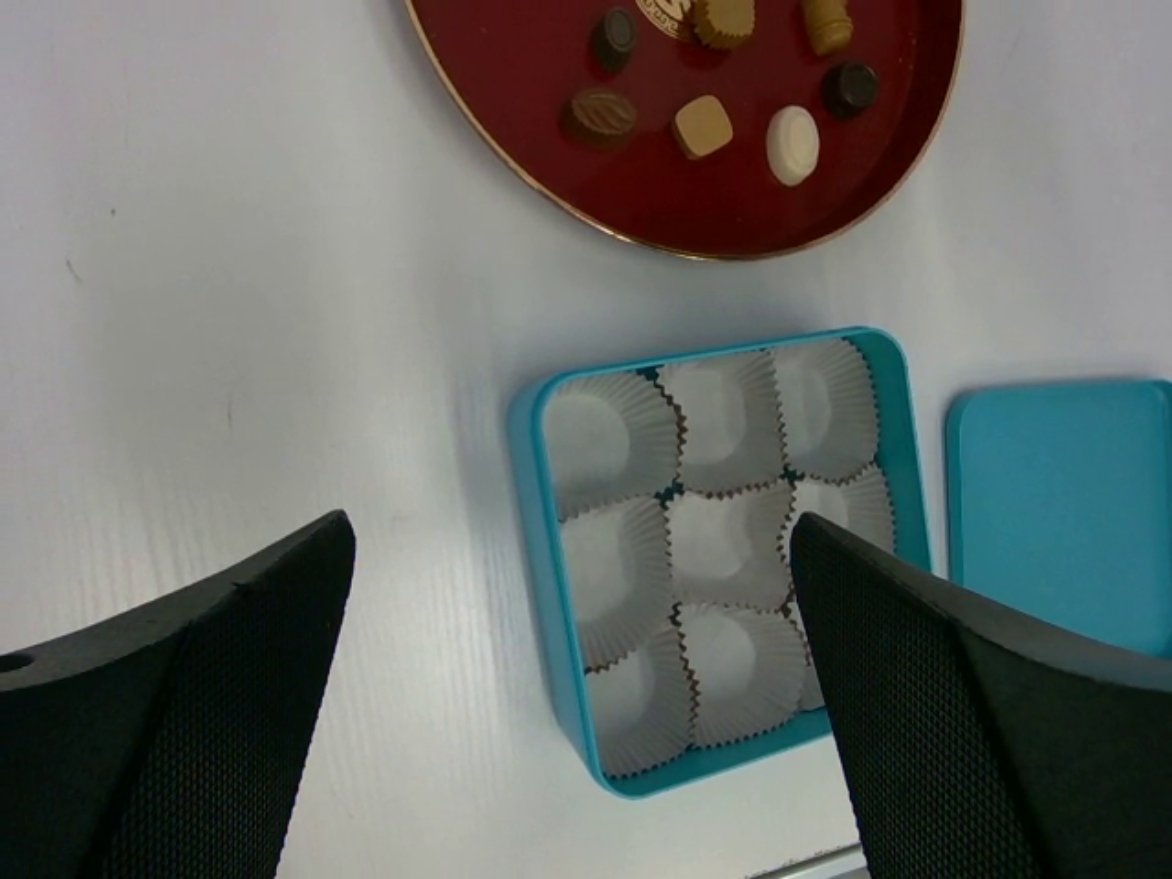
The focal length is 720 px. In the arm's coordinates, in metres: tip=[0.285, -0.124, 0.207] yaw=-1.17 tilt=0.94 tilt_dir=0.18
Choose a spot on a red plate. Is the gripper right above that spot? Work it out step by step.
Red plate: pixel (515, 59)
Where the gripper would land: (459, 494)
Offset right in the image ≈ 0.023 m
Offset up in the image ≈ 0.200 m
Image right, in the arm's axes = (cos(yaw), sin(yaw)) = (cos(-1.17), sin(-1.17)) = (0.390, -0.921)
Image up, in the arm's axes = (-sin(yaw), cos(yaw)) = (0.921, 0.390)
Move = offset right × image right + offset up × image up = 0.023 × (0.390, -0.921) + 0.200 × (0.921, 0.390) = (0.193, 0.057) m
Target = tip + move = (0.285, -0.124) + (0.193, 0.057) = (0.478, -0.067) m
Distance to move = √(0.193² + 0.057²) = 0.201 m
Lined up (within 0.02 m)? 0.201 ≥ 0.02, so no
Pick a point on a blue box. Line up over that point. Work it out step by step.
Blue box: pixel (881, 348)
Where the gripper would land: (459, 494)
Offset right in the image ≈ 0.194 m
Offset up in the image ≈ 0.068 m
Image right, in the arm's axes = (cos(yaw), sin(yaw)) = (cos(-1.17), sin(-1.17)) = (0.390, -0.921)
Image up, in the arm's axes = (-sin(yaw), cos(yaw)) = (0.921, 0.390)
Move = offset right × image right + offset up × image up = 0.194 × (0.390, -0.921) + 0.068 × (0.921, 0.390) = (0.138, -0.152) m
Target = tip + move = (0.285, -0.124) + (0.138, -0.152) = (0.423, -0.276) m
Distance to move = √(0.138² + (-0.152)²) = 0.205 m
Lined up before moving (within 0.02 m)? 0.205 ≥ 0.02, so no
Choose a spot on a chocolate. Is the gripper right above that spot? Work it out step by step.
Chocolate: pixel (599, 118)
Where the gripper would land: (459, 494)
Offset right in the image ≈ 0.060 m
Offset up in the image ≈ 0.173 m
Image right, in the arm's axes = (cos(yaw), sin(yaw)) = (cos(-1.17), sin(-1.17)) = (0.390, -0.921)
Image up, in the arm's axes = (-sin(yaw), cos(yaw)) = (0.921, 0.390)
Move = offset right × image right + offset up × image up = 0.060 × (0.390, -0.921) + 0.173 × (0.921, 0.390) = (0.183, 0.012) m
Target = tip + move = (0.285, -0.124) + (0.183, 0.012) = (0.468, -0.112) m
Distance to move = √(0.183² + 0.012²) = 0.183 m
Lined up (within 0.02 m)? 0.183 ≥ 0.02, so no
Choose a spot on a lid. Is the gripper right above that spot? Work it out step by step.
Lid: pixel (1059, 471)
Where the gripper would land: (459, 494)
Offset right in the image ≈ 0.363 m
Offset up in the image ≈ 0.007 m
Image right, in the arm's axes = (cos(yaw), sin(yaw)) = (cos(-1.17), sin(-1.17)) = (0.390, -0.921)
Image up, in the arm's axes = (-sin(yaw), cos(yaw)) = (0.921, 0.390)
Move = offset right × image right + offset up × image up = 0.363 × (0.390, -0.921) + 0.007 × (0.921, 0.390) = (0.148, -0.332) m
Target = tip + move = (0.285, -0.124) + (0.148, -0.332) = (0.433, -0.456) m
Distance to move = √(0.148² + (-0.332)²) = 0.363 m
Lined up (within 0.02 m)? 0.363 ≥ 0.02, so no
